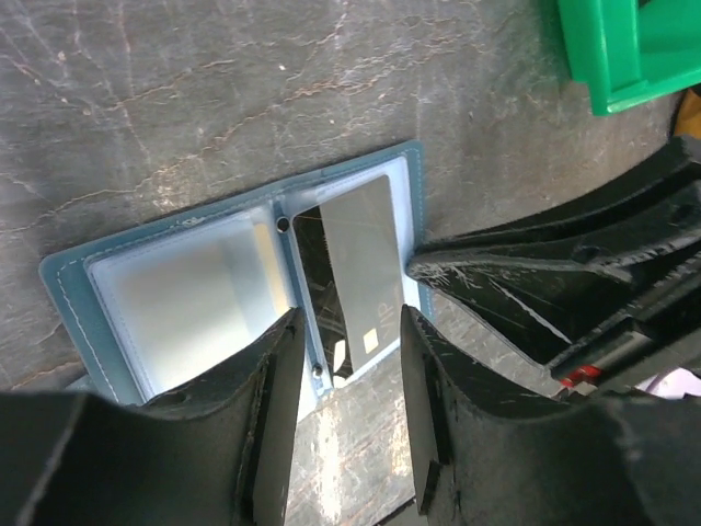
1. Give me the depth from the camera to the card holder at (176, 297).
15 cm
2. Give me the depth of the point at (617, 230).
16 cm
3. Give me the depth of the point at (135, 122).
13 cm
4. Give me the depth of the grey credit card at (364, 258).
20 cm
